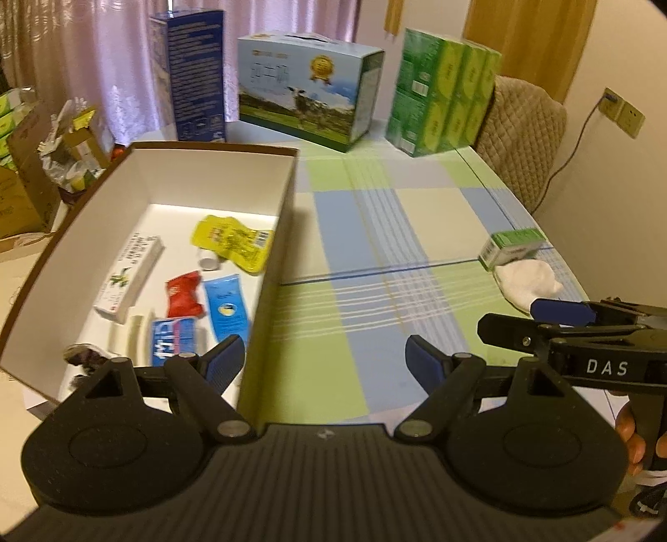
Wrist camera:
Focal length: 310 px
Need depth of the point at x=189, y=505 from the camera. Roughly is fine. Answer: 4 cm
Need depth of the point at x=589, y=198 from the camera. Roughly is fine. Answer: 74 cm
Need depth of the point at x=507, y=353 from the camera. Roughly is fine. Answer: 34 cm
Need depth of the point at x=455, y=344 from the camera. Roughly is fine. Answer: 35 cm
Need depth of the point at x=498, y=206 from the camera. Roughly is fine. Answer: 55 cm
